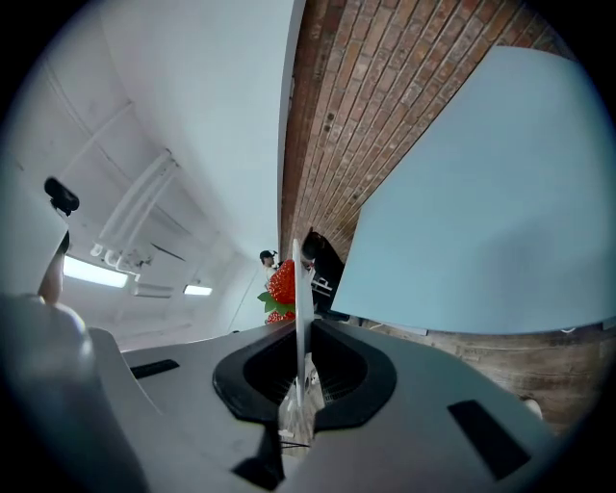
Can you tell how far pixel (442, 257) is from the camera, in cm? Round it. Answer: About 26 centimeters.
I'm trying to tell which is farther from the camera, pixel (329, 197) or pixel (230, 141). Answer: Pixel (329, 197).
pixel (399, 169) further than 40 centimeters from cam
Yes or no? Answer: Yes.
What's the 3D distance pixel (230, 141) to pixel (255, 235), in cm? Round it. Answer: About 172 centimeters.
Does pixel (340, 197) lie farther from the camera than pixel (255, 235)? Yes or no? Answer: No.
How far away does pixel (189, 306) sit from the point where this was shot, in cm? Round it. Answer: About 301 centimeters.
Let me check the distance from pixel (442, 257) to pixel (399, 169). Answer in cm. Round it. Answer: About 59 centimeters.
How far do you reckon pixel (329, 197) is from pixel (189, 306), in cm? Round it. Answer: About 427 centimeters.
